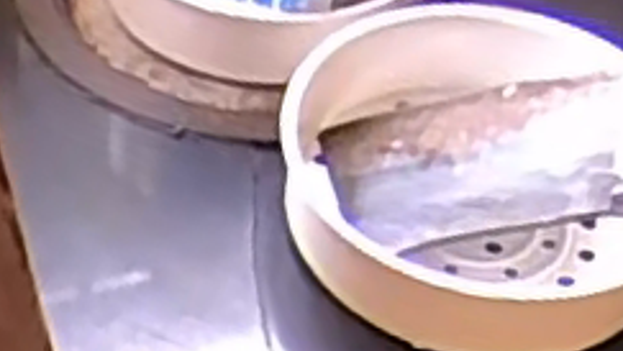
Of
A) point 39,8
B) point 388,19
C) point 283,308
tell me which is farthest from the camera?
point 39,8

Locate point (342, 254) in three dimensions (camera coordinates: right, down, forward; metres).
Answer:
(0.015, 0.039, 0.713)

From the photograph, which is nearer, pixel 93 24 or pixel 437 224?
pixel 437 224

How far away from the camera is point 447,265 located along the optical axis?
2.540 feet

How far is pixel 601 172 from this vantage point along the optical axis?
0.753 meters

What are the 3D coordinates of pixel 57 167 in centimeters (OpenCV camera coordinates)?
(-18.8, -0.6, 106.6)

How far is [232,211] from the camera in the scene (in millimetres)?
800

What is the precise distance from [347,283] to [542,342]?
0.328ft

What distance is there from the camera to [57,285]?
113.2cm

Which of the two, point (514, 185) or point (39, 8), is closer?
point (514, 185)

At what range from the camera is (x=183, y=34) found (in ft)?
2.854

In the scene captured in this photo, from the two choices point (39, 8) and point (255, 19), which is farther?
point (39, 8)

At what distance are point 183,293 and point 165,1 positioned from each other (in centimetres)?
19.3

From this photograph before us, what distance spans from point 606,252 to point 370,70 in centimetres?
16.4

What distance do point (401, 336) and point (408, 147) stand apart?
4.71 inches

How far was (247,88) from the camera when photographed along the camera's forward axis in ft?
2.872

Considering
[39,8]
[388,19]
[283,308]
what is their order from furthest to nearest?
[39,8] → [388,19] → [283,308]

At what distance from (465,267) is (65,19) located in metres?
0.316

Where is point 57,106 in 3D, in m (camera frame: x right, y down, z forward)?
(-0.179, -0.049, 1.018)

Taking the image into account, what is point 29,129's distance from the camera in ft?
3.415

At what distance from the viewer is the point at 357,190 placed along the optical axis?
0.793 metres

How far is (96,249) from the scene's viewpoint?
111.0 centimetres

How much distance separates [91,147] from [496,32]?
1.141 feet
